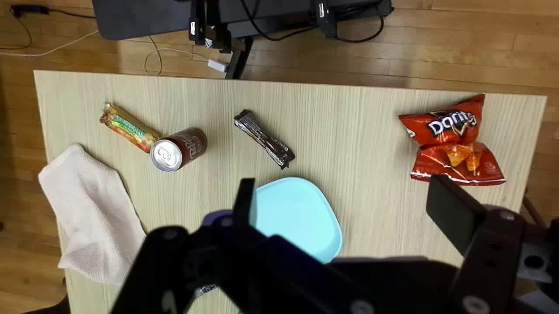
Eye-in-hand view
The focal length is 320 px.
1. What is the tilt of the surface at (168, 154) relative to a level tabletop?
Around 2 degrees
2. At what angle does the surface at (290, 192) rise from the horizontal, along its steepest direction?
Around 1 degree
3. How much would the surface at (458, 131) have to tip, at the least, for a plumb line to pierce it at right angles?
Around 10 degrees
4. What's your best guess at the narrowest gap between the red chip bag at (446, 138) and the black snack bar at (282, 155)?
Around 18.3 centimeters
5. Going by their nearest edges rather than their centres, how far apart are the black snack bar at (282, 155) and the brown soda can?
Around 6.3 centimeters
